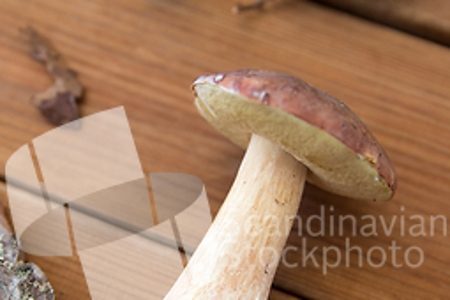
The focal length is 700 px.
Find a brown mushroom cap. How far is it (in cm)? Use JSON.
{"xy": [299, 127], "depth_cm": 21.5}
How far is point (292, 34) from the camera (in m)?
0.308
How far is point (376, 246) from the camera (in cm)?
28.0
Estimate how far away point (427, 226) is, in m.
0.283
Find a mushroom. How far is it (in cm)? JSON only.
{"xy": [242, 247], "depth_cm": 23.7}
